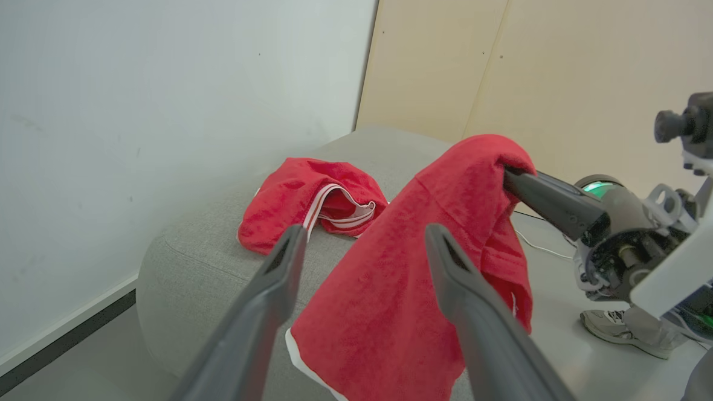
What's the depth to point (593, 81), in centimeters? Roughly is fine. Its depth is about 120 cm.
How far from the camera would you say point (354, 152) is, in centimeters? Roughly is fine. 80 cm.
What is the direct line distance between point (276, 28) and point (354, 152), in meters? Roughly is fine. Looks like 0.43 m.
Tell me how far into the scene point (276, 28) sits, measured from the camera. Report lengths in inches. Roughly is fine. 33 in.
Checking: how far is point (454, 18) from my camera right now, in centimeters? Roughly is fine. About 130 cm.
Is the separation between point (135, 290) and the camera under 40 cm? no
